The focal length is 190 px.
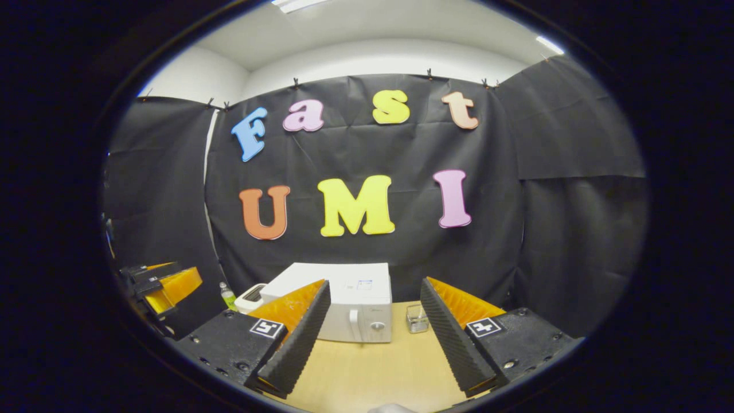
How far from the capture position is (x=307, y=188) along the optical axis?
811 mm

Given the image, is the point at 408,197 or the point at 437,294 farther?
the point at 408,197

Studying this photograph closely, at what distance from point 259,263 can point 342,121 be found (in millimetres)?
955

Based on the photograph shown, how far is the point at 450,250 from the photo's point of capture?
812mm

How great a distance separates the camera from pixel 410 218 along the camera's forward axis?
0.822 m

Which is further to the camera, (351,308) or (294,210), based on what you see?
(294,210)

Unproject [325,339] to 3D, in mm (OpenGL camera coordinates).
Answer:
(-155, -519, -484)

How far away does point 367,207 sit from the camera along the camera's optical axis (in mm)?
841

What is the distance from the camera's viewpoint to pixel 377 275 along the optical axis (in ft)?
1.953

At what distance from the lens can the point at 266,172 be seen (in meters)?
0.788

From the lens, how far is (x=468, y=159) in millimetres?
749

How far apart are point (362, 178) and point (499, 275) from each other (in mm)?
958

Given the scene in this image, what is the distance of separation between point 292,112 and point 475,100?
100.6 centimetres

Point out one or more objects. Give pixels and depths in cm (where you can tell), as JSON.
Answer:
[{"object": "microwave", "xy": [343, 303], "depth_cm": 42.8}, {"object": "small clear container", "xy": [417, 318]}, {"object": "white toaster", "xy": [252, 293], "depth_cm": 56.2}, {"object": "knob", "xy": [377, 326], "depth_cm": 43.1}]

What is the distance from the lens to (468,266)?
2.632 ft

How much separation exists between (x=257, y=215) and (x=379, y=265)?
2.167 feet

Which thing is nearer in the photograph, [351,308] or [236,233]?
[351,308]

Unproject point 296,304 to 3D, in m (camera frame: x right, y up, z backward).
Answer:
(-0.048, -0.070, -0.100)
